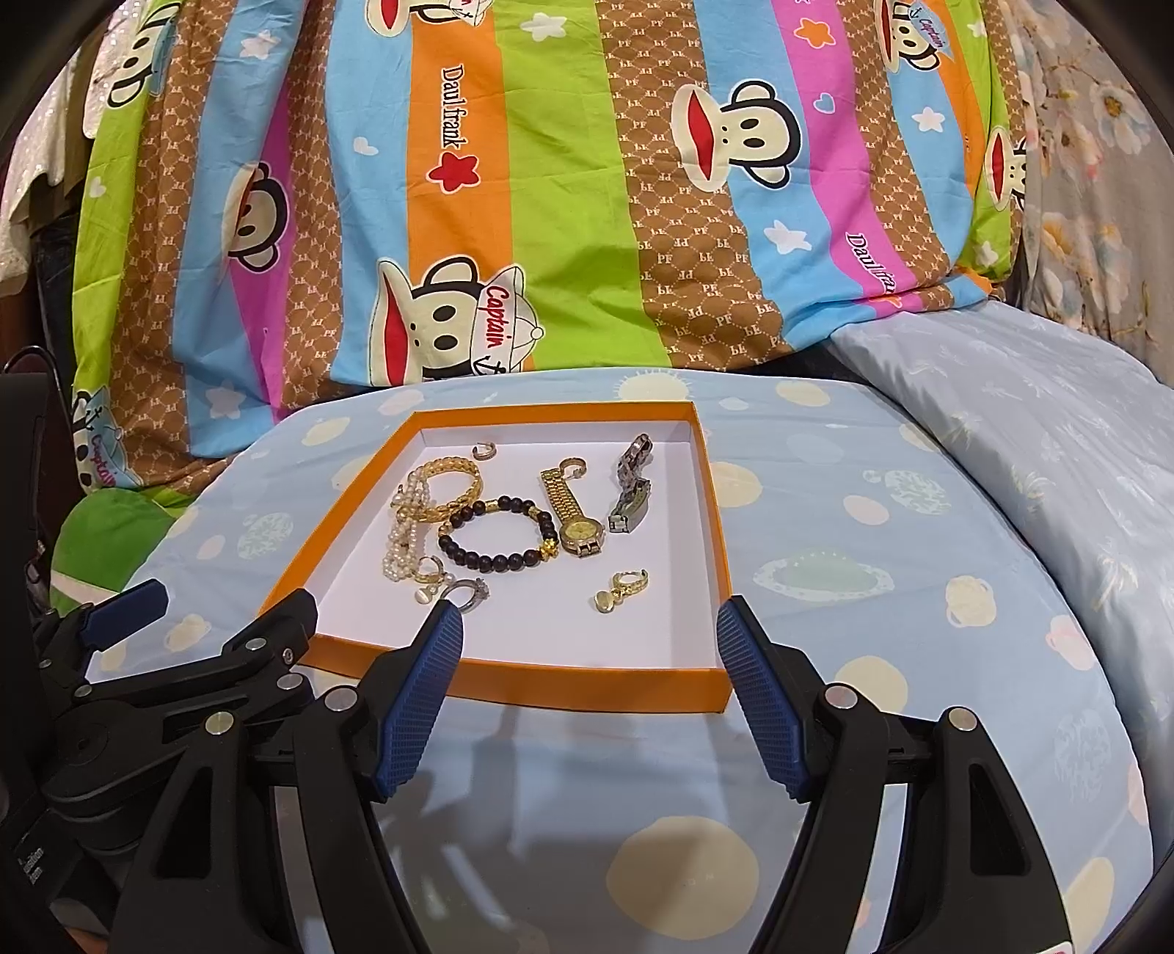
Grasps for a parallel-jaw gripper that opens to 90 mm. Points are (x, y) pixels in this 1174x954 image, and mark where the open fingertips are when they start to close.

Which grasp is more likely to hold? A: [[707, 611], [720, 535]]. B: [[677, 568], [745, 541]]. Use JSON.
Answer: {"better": "B", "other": "too_narrow"}

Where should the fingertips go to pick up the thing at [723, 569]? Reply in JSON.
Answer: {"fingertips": [[686, 548], [736, 547]]}

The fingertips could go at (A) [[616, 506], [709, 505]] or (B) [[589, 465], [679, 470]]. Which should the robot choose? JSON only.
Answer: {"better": "B", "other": "blocked"}

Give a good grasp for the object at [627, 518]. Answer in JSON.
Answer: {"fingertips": [[590, 489], [679, 492]]}

